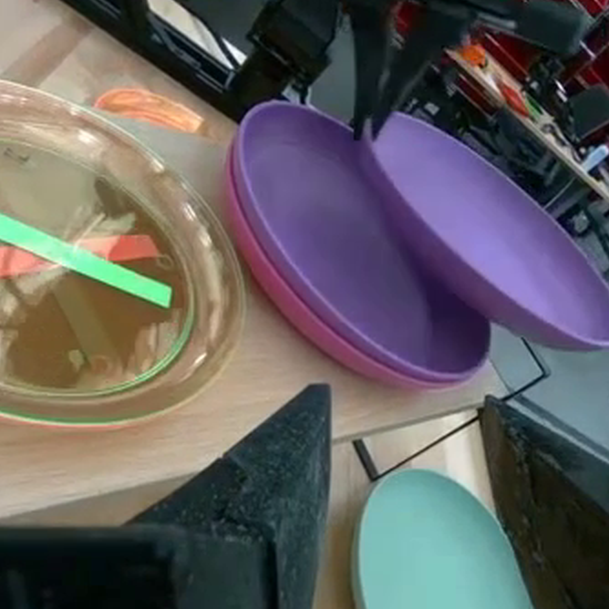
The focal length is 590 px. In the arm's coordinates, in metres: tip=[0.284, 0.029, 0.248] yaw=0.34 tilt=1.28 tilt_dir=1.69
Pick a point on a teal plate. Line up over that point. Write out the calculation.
Teal plate: at (434, 573)
Spot straight below the gripper: (138, 605)
Gap right in the image ≈ 0.267 m
Gap up in the image ≈ 0.132 m
Image right, in the arm's axes = (cos(yaw), sin(yaw)) = (cos(0.34), sin(0.34)) = (0.943, 0.333)
Image up, in the arm's axes = (-sin(yaw), cos(yaw)) = (-0.333, 0.943)
Move = gap right × image right + gap up × image up = 0.267 × (0.943, 0.333) + 0.132 × (-0.333, 0.943) = (0.208, 0.213) m
Target = tip + move = (0.284, 0.029) + (0.208, 0.213) = (0.492, 0.242) m
Length of the move = √(0.208² + 0.213²) = 0.298 m
Lined up already (within 0.02 m)? 0.298 ≥ 0.02, so no
